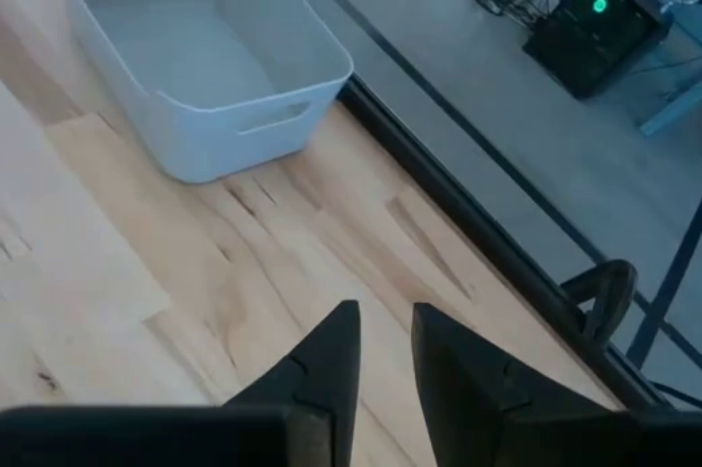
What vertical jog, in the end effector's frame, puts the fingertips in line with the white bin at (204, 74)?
up 2.3 in
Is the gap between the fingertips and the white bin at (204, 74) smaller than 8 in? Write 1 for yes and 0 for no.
0
